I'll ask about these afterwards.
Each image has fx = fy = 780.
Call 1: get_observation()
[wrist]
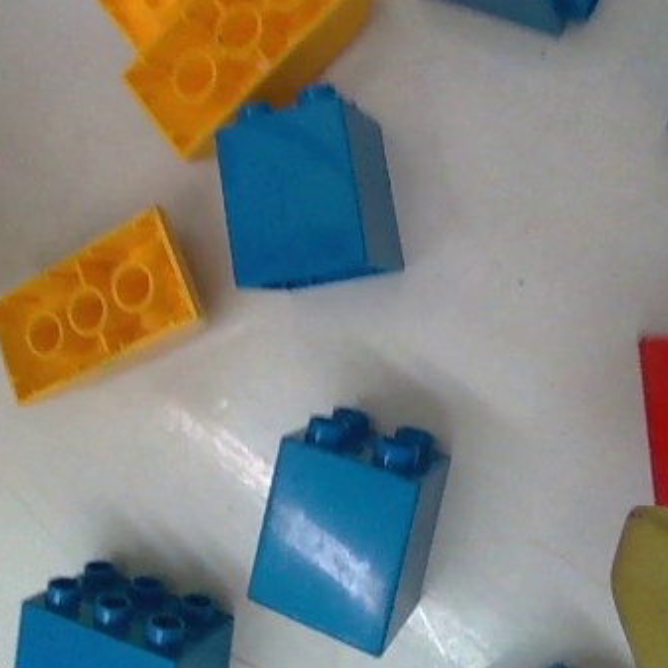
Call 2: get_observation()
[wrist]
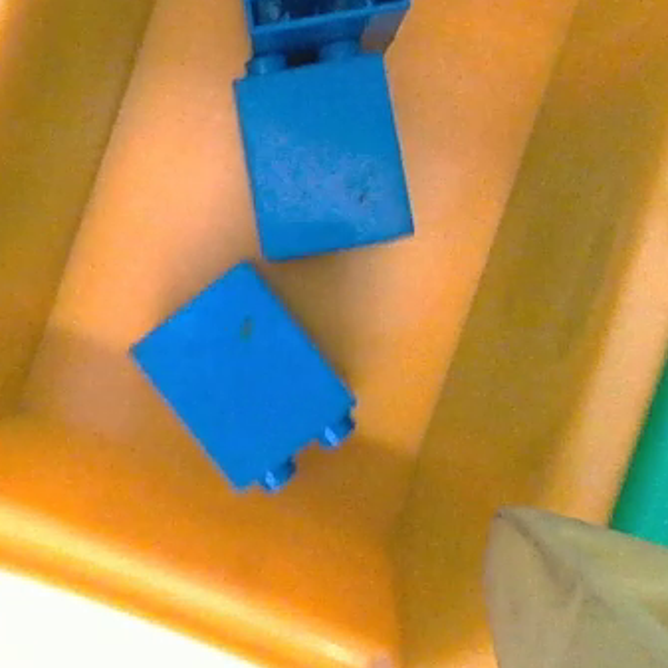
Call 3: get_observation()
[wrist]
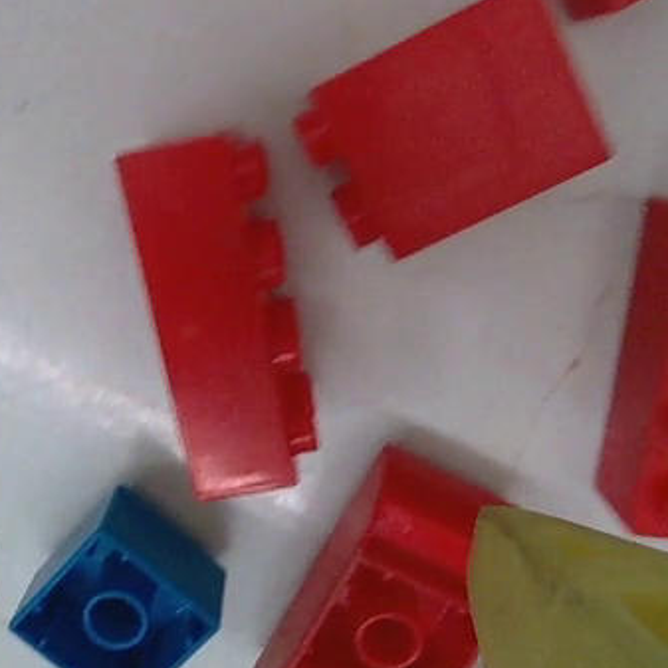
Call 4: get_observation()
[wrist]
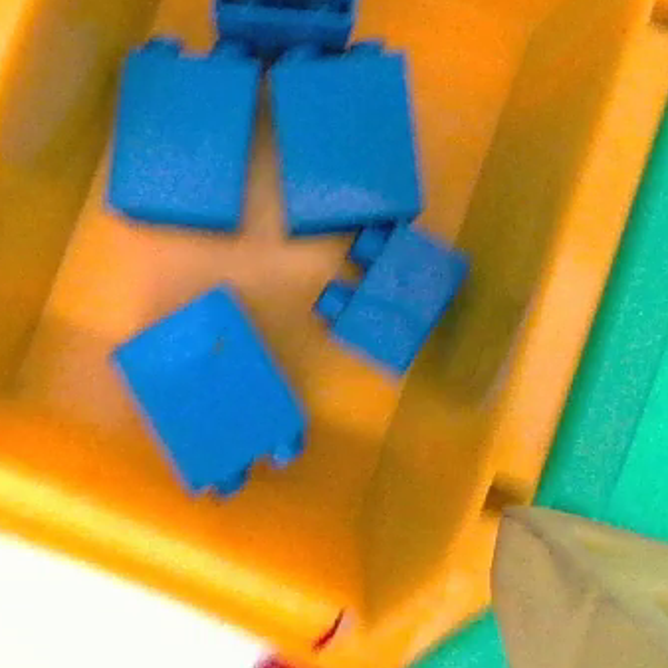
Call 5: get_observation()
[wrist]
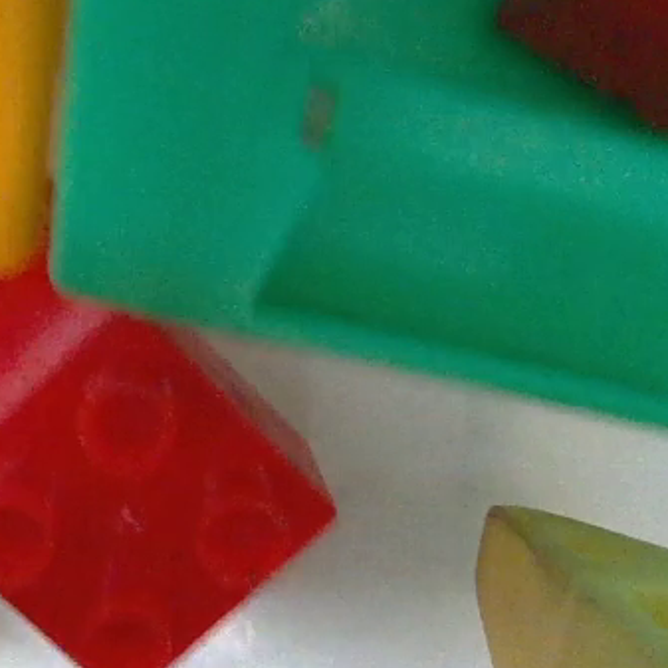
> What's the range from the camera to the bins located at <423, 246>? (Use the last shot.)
about 2.0 inches
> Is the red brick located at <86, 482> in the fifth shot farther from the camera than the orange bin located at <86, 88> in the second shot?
no
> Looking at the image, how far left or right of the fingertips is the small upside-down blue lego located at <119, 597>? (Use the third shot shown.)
left 0.9 inches
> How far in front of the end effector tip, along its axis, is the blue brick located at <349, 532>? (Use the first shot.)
about 2.1 inches
